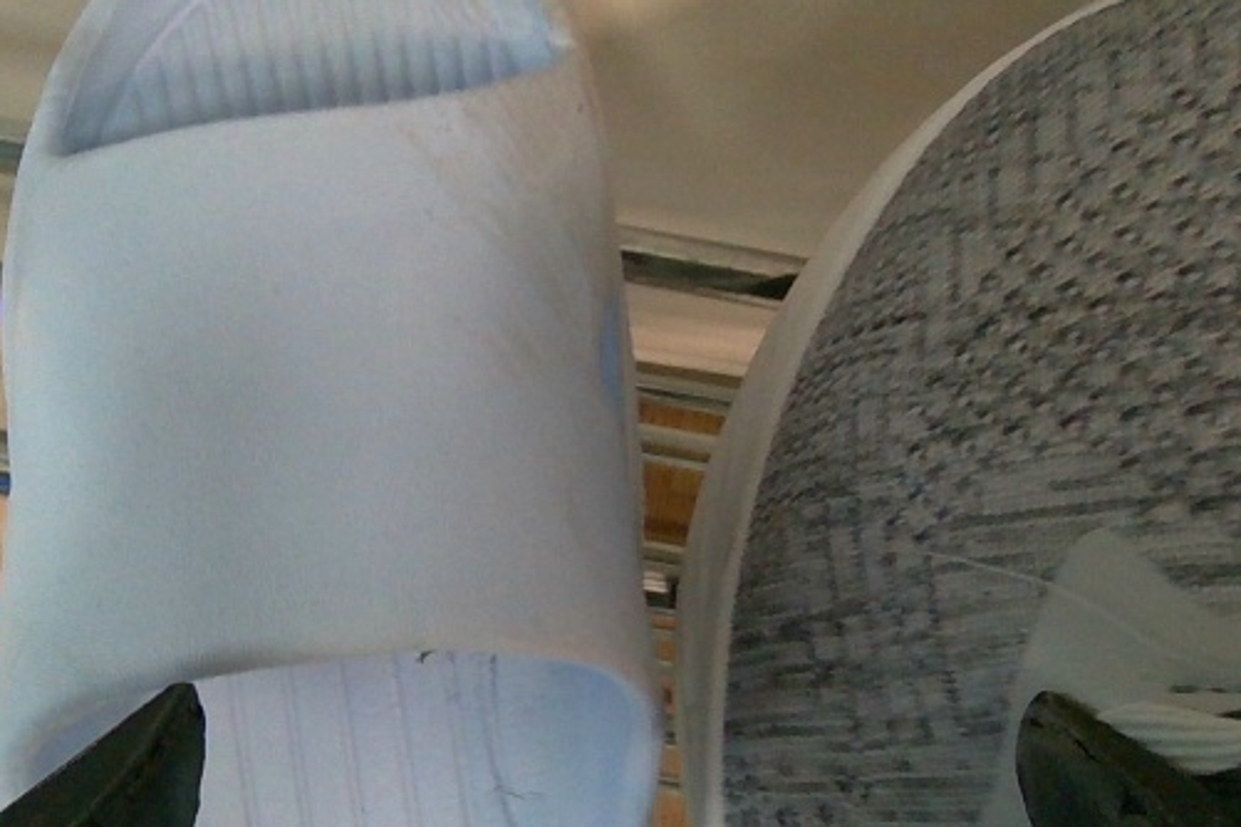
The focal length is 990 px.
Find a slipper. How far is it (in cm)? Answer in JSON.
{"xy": [323, 365], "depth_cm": 12.0}
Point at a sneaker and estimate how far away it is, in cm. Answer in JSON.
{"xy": [954, 536], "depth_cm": 10.9}
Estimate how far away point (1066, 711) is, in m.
0.096
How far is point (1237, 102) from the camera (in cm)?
11.7
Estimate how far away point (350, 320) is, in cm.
12.2
